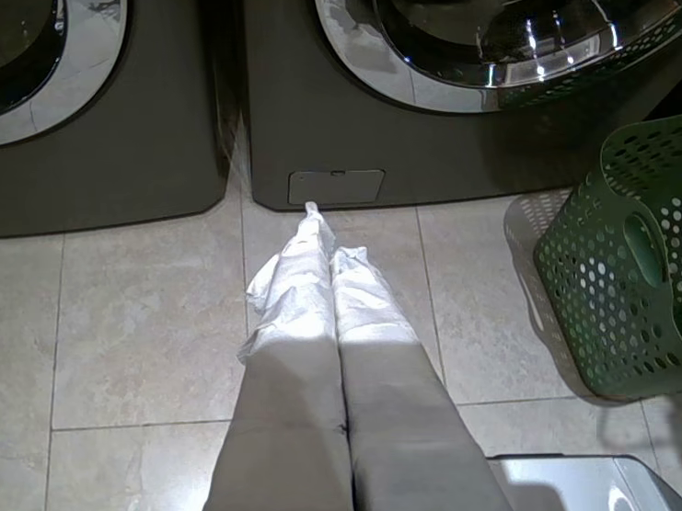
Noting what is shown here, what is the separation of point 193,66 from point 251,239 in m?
0.405

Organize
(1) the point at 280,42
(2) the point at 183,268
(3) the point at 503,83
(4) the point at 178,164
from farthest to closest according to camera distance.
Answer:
1. (2) the point at 183,268
2. (4) the point at 178,164
3. (3) the point at 503,83
4. (1) the point at 280,42

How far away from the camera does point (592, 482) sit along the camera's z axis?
77.5cm

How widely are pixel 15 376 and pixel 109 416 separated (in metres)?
0.187

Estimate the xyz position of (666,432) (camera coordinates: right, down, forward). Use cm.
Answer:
(55.2, 30.4, 107.5)

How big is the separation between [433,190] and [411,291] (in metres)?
0.192

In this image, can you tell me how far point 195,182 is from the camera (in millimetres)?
1040

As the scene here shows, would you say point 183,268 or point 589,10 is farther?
point 183,268

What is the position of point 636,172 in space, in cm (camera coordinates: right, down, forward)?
(48.4, -13.6, 106.6)

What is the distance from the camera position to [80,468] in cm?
93.9

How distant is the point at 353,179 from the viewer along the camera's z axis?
3.514 feet

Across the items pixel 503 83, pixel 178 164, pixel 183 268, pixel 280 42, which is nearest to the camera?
pixel 280 42

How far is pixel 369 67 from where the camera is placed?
31.48 inches

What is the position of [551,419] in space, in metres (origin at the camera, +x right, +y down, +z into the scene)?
(0.357, 0.282, 1.062)

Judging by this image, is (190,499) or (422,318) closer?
(190,499)

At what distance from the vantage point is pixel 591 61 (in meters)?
0.862

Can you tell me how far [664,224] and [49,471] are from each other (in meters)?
1.157

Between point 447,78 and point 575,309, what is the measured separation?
18.03 inches

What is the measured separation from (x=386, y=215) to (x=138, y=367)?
54.5 cm

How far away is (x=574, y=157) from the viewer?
3.750 ft

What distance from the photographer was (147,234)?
3.678 feet

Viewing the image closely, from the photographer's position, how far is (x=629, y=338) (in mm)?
908

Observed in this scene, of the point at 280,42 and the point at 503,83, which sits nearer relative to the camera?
the point at 280,42
